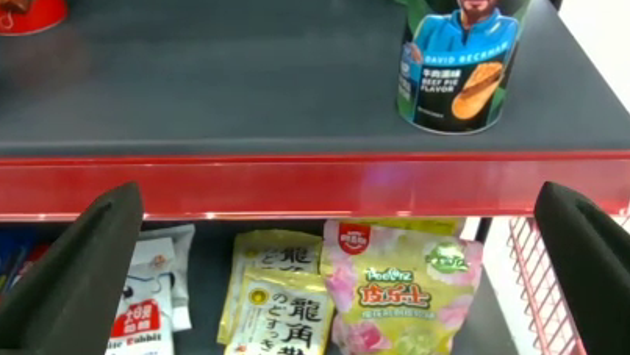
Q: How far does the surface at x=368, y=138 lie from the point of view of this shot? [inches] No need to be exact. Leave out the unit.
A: 12
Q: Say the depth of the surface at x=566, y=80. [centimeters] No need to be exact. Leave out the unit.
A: 37
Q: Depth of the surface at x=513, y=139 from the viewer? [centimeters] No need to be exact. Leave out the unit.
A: 32
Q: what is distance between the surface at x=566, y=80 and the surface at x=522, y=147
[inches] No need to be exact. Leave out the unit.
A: 3
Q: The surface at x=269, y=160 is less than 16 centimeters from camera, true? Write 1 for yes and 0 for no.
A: 0
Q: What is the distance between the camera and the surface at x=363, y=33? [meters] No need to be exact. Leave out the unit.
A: 0.42
